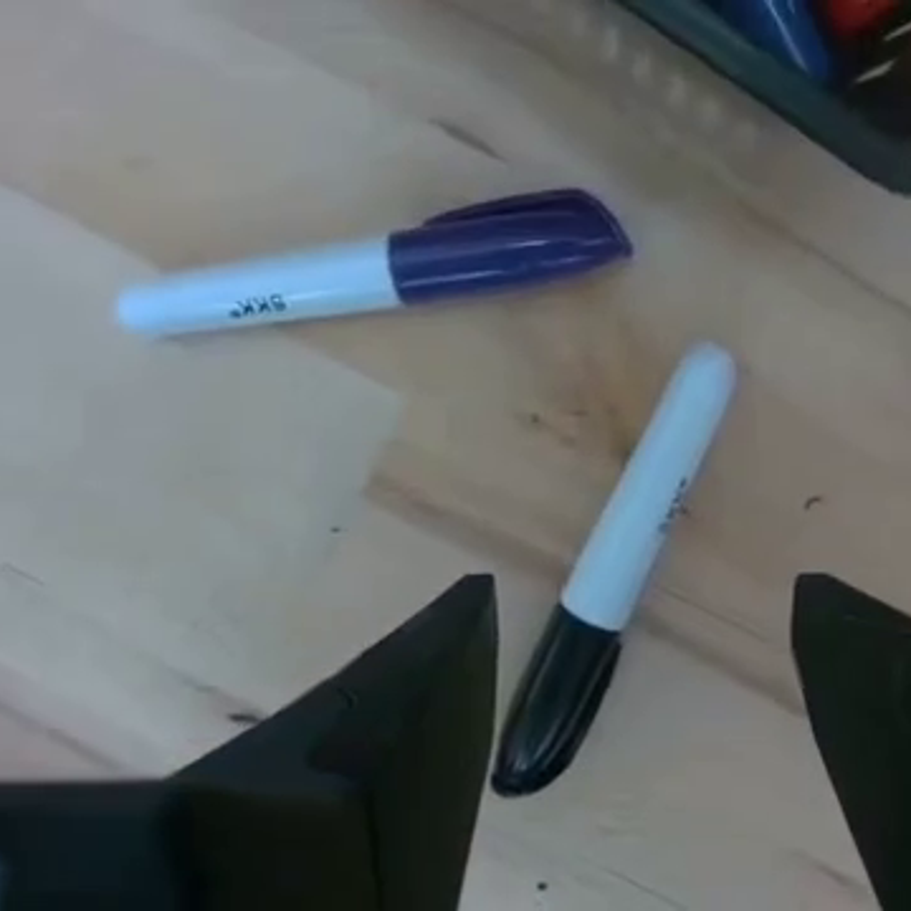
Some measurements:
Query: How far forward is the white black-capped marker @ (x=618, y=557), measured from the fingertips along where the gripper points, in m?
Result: 0.029m
